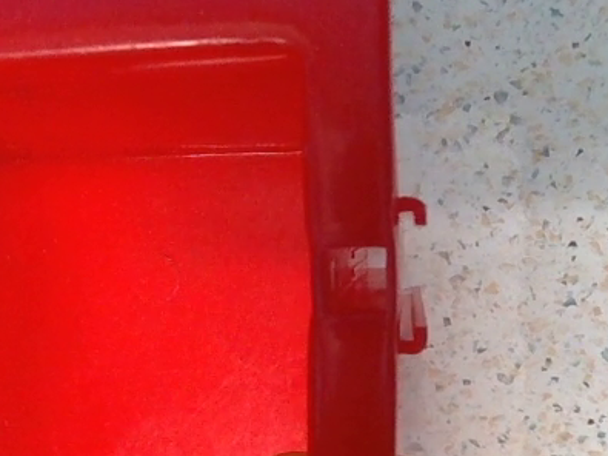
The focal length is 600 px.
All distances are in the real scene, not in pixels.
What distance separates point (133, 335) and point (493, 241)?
0.310ft

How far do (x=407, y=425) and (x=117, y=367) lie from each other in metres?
0.076

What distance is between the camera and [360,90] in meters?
0.067

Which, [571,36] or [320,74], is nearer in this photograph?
[320,74]

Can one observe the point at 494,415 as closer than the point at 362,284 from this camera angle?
No

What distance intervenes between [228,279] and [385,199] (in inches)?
3.39

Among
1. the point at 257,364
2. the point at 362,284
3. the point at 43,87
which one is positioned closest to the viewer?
the point at 362,284

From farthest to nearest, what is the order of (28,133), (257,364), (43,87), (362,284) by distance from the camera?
(257,364), (28,133), (43,87), (362,284)

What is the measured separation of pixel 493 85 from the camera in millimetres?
156

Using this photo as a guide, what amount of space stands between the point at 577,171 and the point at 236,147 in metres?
0.089

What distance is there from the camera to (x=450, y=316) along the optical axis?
0.156 m

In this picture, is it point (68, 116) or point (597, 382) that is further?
point (597, 382)

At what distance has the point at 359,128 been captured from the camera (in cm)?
6.8

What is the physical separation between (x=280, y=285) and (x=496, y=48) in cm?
8.3

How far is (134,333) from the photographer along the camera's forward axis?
0.490 feet

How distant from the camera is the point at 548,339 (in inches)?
6.11

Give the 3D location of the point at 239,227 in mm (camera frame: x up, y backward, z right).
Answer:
(0, -147, -15)

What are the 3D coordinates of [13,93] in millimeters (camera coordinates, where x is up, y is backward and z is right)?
(19, -89, -41)

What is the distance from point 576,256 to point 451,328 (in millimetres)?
38

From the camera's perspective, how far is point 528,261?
6.12 inches

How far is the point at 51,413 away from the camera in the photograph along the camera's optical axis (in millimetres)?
152

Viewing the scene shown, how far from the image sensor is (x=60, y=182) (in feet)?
0.492

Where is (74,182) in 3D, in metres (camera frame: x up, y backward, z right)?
(0.011, -0.150, -0.055)
